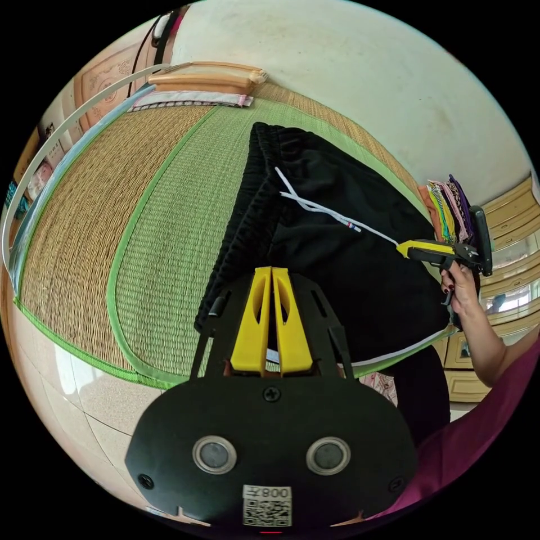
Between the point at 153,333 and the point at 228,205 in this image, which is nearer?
the point at 153,333

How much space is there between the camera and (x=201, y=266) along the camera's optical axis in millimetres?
209

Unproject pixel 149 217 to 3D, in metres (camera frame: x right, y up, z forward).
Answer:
(-0.189, 0.089, 0.192)

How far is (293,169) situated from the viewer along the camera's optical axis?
0.281 meters

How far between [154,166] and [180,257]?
0.680 ft

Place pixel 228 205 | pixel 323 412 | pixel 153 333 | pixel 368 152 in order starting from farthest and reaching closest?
pixel 368 152
pixel 228 205
pixel 153 333
pixel 323 412

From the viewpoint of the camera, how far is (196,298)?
196mm

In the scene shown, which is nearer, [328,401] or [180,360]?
[328,401]

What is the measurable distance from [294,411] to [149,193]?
0.320m

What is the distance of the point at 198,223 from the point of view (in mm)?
220

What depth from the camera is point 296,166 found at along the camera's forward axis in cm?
28.3

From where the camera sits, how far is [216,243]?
8.79 inches

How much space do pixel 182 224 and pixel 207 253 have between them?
0.206 ft

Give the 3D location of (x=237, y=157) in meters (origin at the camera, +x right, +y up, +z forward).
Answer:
(-0.072, 0.245, 0.274)

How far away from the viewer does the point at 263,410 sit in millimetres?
42

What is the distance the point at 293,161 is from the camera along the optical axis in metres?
0.286

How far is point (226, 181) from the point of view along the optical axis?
0.830 ft

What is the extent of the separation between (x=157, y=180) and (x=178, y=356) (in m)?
0.287

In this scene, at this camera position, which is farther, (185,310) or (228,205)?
(228,205)

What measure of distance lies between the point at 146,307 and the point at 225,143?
1.172ft

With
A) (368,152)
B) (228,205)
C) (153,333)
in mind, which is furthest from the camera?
(368,152)

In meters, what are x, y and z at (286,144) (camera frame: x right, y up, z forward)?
(0.033, 0.295, 0.285)

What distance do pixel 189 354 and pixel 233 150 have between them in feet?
1.269
